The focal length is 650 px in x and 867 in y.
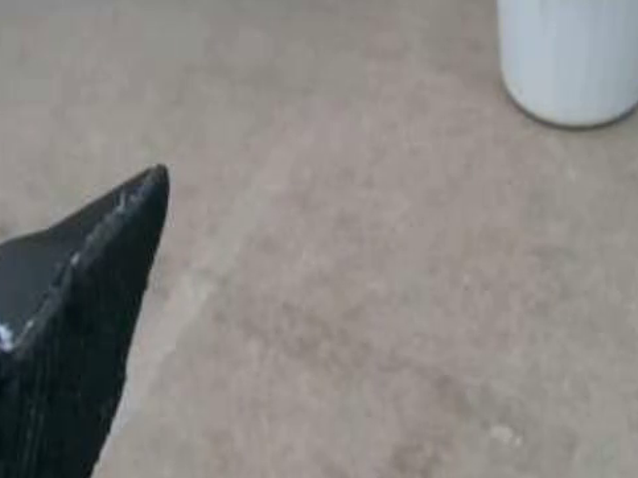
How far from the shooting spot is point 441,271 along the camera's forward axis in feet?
2.25

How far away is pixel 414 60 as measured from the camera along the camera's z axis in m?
0.94

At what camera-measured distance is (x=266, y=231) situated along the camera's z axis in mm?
766

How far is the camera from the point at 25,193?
0.88 meters

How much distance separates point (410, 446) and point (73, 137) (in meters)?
0.62

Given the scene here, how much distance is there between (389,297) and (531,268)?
0.15 metres

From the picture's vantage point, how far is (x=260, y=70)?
0.98 metres

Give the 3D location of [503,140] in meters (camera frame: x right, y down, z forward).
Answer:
(0.235, -0.093, 0.800)

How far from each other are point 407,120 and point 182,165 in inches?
11.81

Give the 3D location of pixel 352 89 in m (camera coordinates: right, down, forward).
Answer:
(0.050, -0.160, 0.919)

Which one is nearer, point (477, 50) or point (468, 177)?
point (468, 177)

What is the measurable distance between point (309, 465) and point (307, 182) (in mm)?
309

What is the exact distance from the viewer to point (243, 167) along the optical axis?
2.778ft

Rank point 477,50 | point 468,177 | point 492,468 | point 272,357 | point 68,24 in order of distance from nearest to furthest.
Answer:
point 492,468
point 272,357
point 468,177
point 477,50
point 68,24

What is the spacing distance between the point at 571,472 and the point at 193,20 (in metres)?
0.83

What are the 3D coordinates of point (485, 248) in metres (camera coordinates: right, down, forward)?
(0.184, 0.009, 0.697)

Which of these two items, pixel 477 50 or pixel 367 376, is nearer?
pixel 367 376

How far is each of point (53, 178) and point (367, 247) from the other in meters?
0.45

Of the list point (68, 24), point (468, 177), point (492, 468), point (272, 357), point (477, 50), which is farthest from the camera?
point (68, 24)

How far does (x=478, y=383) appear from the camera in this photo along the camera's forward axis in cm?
59.7

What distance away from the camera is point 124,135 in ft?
3.06

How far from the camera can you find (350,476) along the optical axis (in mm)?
564

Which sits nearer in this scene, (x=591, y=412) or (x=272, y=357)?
(x=591, y=412)
